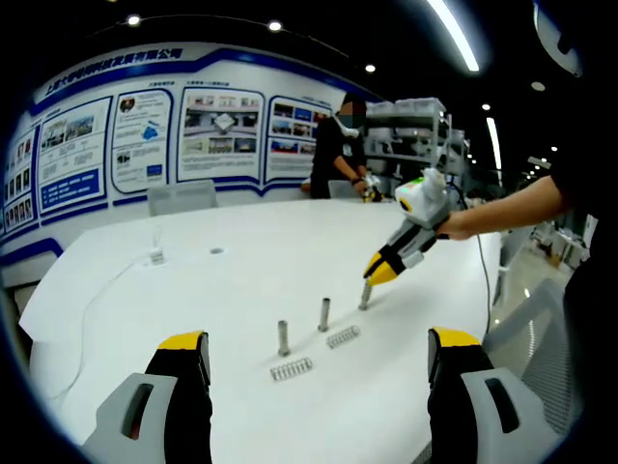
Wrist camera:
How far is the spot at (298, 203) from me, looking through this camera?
approx. 124.6 cm
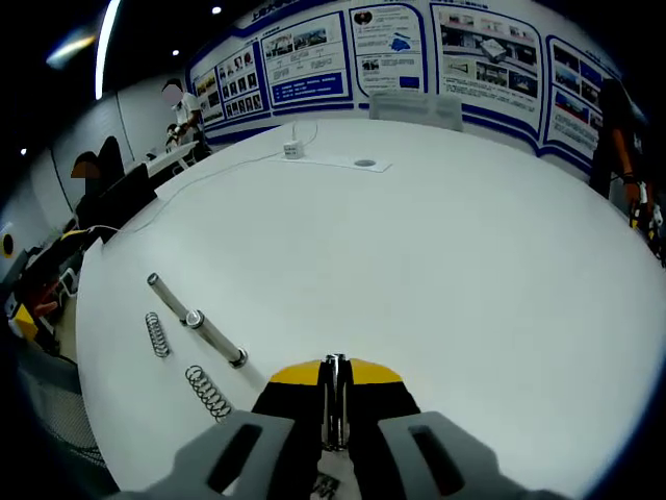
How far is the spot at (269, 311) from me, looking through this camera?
approx. 17.1 cm
